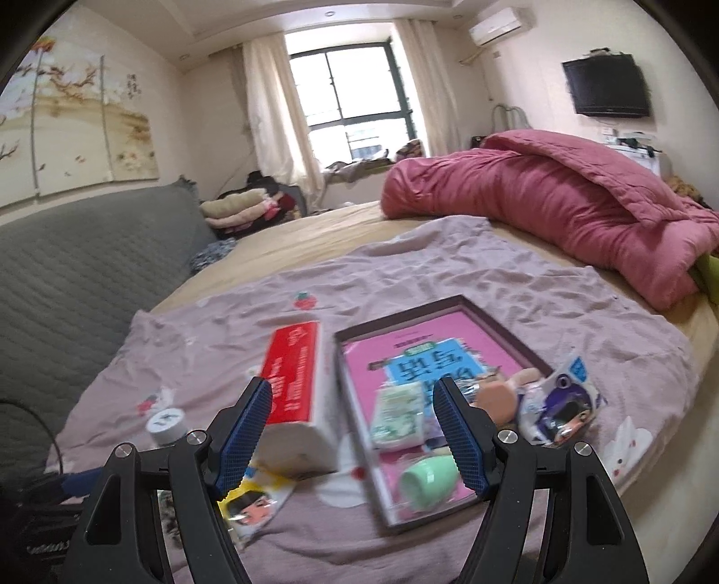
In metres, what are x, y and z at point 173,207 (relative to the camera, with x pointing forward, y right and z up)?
(1.340, -1.098, 0.605)

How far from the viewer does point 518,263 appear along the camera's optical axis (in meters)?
0.514

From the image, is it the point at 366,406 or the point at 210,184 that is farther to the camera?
the point at 210,184

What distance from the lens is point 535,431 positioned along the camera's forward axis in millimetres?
189

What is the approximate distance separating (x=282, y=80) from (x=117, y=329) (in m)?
2.772

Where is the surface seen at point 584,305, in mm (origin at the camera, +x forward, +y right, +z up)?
(351, 390, 3)

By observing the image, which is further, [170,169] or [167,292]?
[170,169]

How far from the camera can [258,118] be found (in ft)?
7.330

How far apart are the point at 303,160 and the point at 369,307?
2.535m

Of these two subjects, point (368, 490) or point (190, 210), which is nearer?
point (368, 490)

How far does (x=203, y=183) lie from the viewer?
7.504ft

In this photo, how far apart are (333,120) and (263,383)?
3875mm

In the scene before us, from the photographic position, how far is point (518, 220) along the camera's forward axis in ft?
2.337

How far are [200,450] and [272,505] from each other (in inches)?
8.78

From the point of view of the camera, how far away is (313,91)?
281.3cm

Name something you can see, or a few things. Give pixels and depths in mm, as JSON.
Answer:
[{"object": "tissue pack", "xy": [291, 386], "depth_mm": 263}, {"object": "duvet", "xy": [562, 188], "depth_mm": 498}]

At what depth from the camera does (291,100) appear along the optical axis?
2.179 metres

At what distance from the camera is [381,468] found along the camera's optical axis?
9.44 inches
